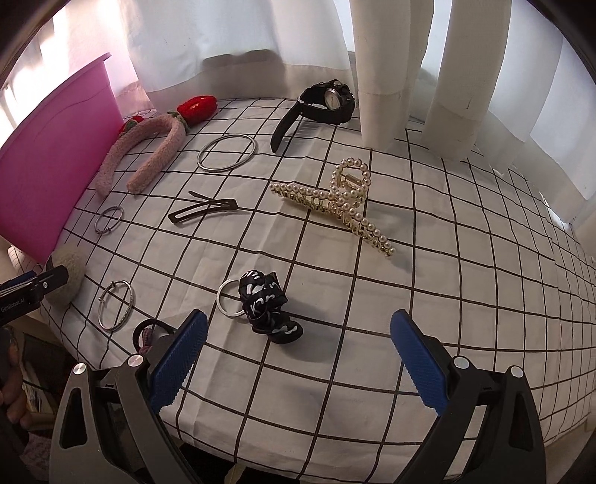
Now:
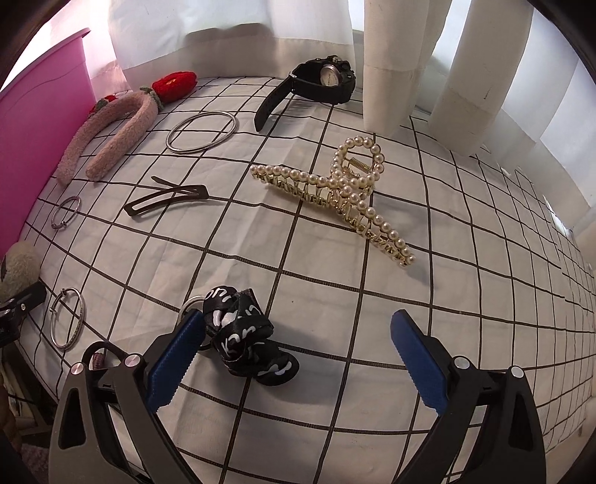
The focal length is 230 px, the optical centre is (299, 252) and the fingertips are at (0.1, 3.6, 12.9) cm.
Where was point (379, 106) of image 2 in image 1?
[372, 126]
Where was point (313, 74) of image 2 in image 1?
[318, 97]
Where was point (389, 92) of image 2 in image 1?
[380, 114]
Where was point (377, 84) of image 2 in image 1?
[369, 107]
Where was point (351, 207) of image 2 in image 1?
[345, 213]
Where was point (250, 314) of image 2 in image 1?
[272, 287]
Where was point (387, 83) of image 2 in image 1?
[377, 106]
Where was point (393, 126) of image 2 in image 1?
[388, 141]
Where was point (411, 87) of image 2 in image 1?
[402, 105]
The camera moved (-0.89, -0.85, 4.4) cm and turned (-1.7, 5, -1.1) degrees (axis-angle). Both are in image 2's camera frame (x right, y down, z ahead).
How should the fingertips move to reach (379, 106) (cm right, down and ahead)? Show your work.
Same point in image 1: (372, 126)
Lens distortion: too large to triangulate
Depth by eye: about 16.7 cm
Right of the camera: about 7.1 cm
Down from the camera: about -13.2 cm
Offset = (right, down, depth) - fingertips = (7.1, -13.2, 16.7) - (0.1, 3.6, 12.9) = (7.0, -16.8, 3.8) cm
Would closing now pinch that exact spot? no
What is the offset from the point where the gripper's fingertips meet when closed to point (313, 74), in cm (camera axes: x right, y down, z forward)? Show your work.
Same point in image 1: (318, 97)
Lens distortion: too large to triangulate
Depth by eye: about 20.8 cm
Right of the camera: about 1.6 cm
Down from the camera: about -20.8 cm
Offset = (right, down, depth) - fingertips = (1.6, -20.8, 20.8) - (0.1, 3.6, 12.9) = (1.5, -24.4, 7.9) cm
Would closing now pinch that exact spot? no
